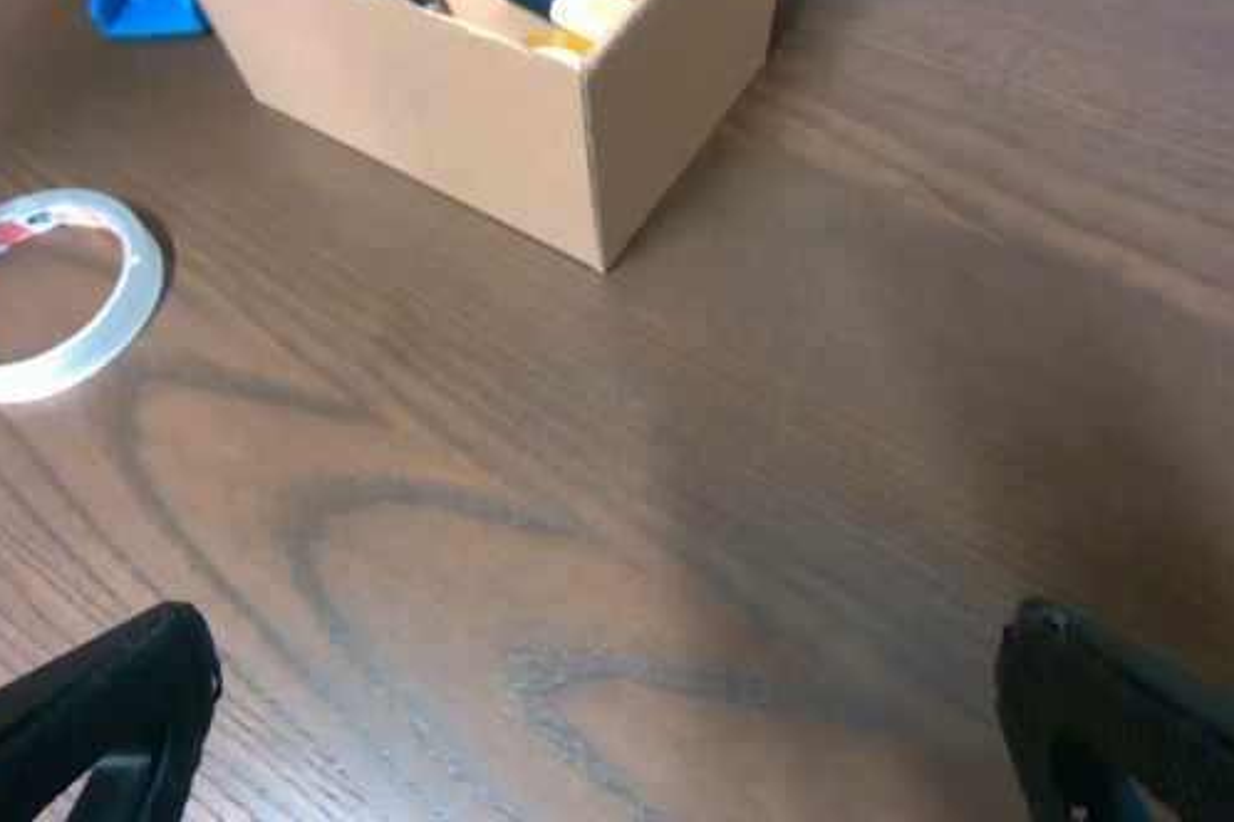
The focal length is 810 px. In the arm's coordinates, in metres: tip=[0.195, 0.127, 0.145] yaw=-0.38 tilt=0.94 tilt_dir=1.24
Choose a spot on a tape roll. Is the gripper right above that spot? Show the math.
Tape roll: pixel (26, 380)
Where the gripper would land: (638, 759)
Offset right in the image ≈ -0.226 m
Offset up in the image ≈ 0.125 m
Image right, in the arm's axes = (cos(yaw), sin(yaw)) = (cos(-0.38), sin(-0.38)) = (0.929, -0.371)
Image up, in the arm's axes = (-sin(yaw), cos(yaw)) = (0.371, 0.929)
Move = offset right * image right + offset up * image up = -0.226 * (0.929, -0.371) + 0.125 * (0.371, 0.929) = (-0.164, 0.200) m
Goal = tip + move = (0.195, 0.127) + (-0.164, 0.200) = (0.031, 0.327) m
Distance to move = sqrt((-0.164)^2 + 0.200^2) = 0.259 m
Lined up (within 0.02 m)? 0.259 >= 0.02, so no
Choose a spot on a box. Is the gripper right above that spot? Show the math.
Box: pixel (548, 139)
Where the gripper would land: (638, 759)
Offset right in the image ≈ -0.024 m
Offset up in the image ≈ 0.176 m
Image right, in the arm's axes = (cos(yaw), sin(yaw)) = (cos(-0.38), sin(-0.38)) = (0.929, -0.371)
Image up, in the arm's axes = (-sin(yaw), cos(yaw)) = (0.371, 0.929)
Move = offset right * image right + offset up * image up = -0.024 * (0.929, -0.371) + 0.176 * (0.371, 0.929) = (0.043, 0.172) m
Goal = tip + move = (0.195, 0.127) + (0.043, 0.172) = (0.238, 0.299) m
Distance to move = sqrt(0.043^2 + 0.172^2) = 0.177 m
Lined up (within 0.02 m)? 0.177 >= 0.02, so no
